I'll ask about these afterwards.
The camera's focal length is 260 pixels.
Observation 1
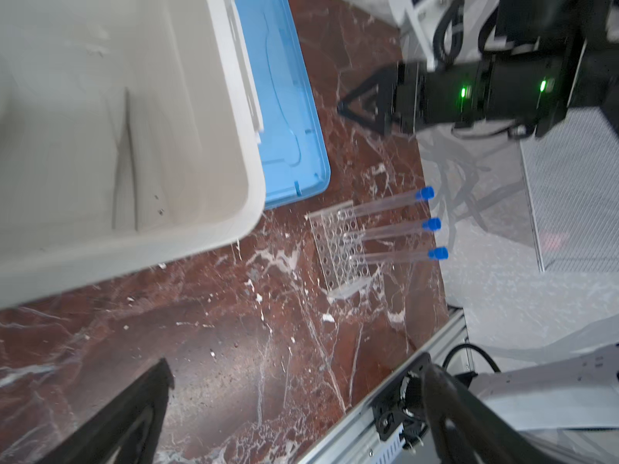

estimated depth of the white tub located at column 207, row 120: 183mm
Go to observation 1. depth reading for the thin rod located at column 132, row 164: 265mm
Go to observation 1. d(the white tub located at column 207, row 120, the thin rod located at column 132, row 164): 140mm
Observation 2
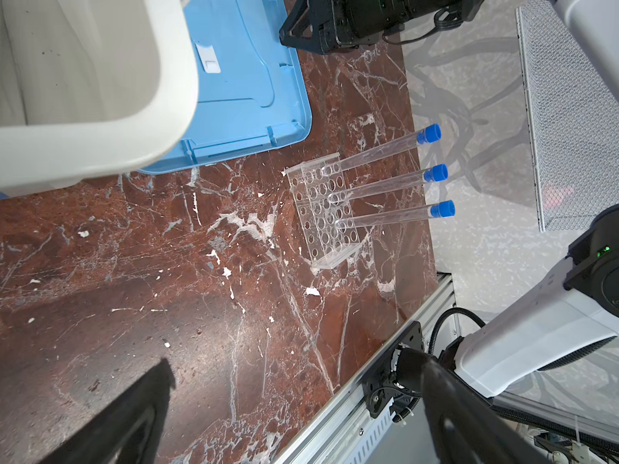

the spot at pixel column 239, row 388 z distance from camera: 283mm
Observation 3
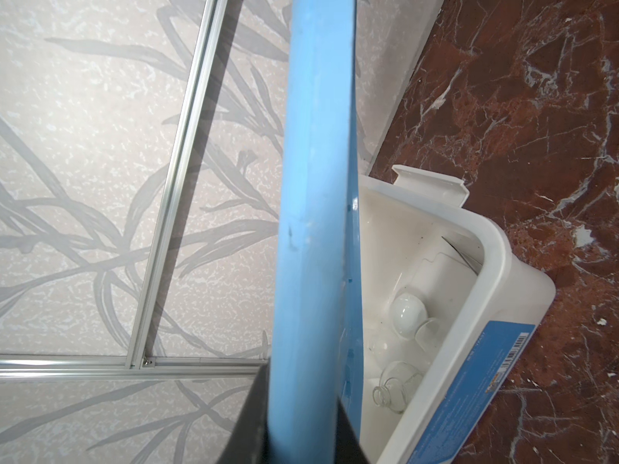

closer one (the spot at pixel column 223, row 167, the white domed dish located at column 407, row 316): the white domed dish located at column 407, row 316
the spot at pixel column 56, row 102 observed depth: 385mm
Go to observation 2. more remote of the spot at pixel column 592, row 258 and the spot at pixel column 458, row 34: the spot at pixel column 458, row 34
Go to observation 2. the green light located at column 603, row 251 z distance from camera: 244mm
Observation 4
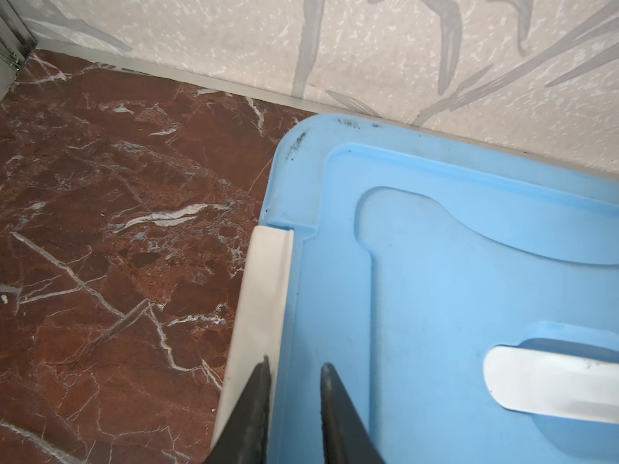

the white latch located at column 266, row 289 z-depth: 108mm
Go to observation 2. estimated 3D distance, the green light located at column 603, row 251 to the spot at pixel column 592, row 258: 9mm
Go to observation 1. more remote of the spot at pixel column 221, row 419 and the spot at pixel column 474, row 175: the spot at pixel column 474, row 175
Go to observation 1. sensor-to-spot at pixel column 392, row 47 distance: 639mm
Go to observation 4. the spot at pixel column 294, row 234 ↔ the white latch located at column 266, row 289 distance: 26mm
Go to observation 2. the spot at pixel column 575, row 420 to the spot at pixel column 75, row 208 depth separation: 389mm
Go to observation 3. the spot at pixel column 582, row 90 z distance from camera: 308mm
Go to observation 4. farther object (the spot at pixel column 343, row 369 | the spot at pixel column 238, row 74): the spot at pixel column 238, row 74
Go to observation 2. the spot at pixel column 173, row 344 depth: 238mm
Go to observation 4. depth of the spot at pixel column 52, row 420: 210mm
